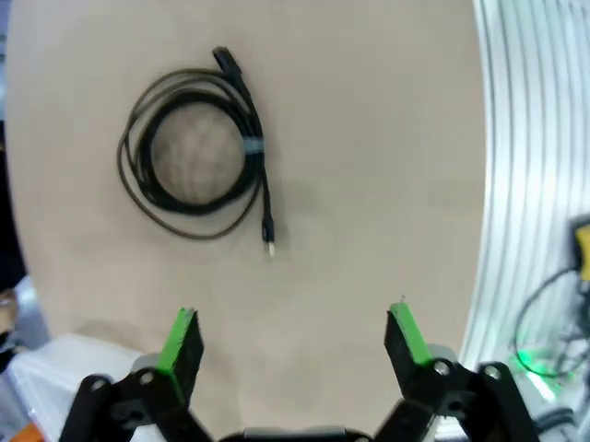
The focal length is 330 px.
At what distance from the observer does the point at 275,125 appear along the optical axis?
0.957ft

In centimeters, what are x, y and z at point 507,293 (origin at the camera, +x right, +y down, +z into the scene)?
(34.1, 10.6, 45.2)

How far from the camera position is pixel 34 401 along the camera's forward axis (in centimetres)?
33.0

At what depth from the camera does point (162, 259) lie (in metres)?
0.346

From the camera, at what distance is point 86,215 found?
348mm

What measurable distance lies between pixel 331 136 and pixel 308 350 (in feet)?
0.740

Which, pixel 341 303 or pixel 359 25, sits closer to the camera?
pixel 359 25

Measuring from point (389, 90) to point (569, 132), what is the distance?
0.350 metres

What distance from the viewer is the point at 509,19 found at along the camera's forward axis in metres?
0.339

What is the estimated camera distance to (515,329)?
465 millimetres

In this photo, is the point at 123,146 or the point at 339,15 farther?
the point at 123,146

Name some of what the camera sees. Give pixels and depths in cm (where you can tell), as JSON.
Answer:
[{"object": "thin black cable", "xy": [251, 148]}, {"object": "table", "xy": [387, 138], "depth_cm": 28.1}]

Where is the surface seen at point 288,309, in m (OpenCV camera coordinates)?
(-0.006, 0.086, 0.340)

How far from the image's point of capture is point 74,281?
1.247 feet

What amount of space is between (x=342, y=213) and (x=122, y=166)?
0.236 meters

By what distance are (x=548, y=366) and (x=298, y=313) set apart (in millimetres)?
495

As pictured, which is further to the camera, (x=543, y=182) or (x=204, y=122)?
(x=543, y=182)

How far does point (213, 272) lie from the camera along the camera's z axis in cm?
34.1
